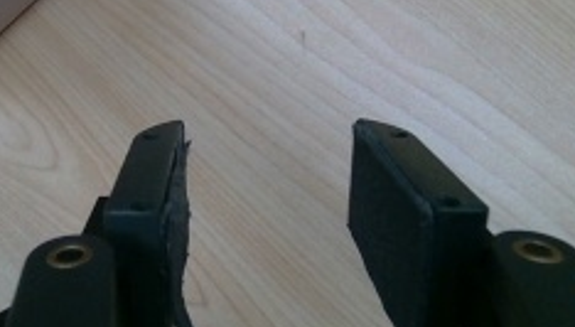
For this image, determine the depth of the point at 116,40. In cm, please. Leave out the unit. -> 20.8
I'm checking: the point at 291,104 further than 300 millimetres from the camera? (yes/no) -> No.
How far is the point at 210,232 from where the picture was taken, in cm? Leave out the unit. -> 20.1
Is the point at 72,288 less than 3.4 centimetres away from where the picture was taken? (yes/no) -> No.
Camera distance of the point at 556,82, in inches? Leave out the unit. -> 8.8
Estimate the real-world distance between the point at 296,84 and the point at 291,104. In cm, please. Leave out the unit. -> 0.8
